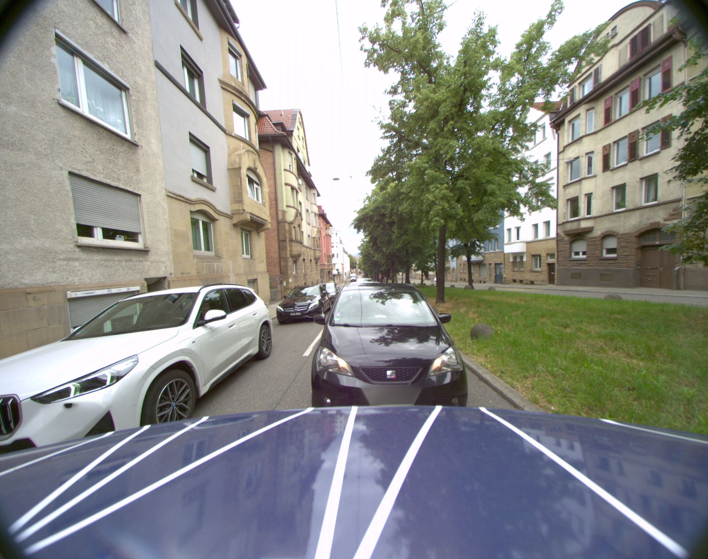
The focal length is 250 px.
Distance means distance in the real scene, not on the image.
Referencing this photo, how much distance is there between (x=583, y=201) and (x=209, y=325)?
1059 inches

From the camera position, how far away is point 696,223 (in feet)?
16.3

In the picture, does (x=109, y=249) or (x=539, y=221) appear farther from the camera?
(x=539, y=221)

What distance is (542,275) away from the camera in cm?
2526

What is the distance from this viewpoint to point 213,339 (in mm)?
3493

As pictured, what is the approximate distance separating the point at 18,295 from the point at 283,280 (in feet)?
58.0

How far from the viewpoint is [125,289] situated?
6905 millimetres

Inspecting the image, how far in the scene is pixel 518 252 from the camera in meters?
27.7

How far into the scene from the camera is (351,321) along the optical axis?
4.28 meters

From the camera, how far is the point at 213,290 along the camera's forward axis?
1163 cm

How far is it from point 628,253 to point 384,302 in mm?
22882

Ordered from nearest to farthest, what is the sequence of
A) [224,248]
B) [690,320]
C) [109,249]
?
[690,320] → [109,249] → [224,248]

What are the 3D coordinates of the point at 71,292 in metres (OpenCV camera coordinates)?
(-6.46, 0.24, 5.67)

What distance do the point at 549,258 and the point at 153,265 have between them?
30.5 metres

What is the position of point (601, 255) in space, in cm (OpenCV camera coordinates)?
(1882, -207, 1901)

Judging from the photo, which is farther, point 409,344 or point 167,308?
point 167,308

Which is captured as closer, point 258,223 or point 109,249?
point 109,249

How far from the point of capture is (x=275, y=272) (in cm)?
2258

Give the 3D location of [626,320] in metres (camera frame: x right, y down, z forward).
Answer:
(6.50, 0.92, 5.96)

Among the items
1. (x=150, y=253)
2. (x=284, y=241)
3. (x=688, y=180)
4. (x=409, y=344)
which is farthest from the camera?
(x=284, y=241)

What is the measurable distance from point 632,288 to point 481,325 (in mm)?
18448

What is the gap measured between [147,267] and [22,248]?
2853 millimetres

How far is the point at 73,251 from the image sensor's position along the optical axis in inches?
226
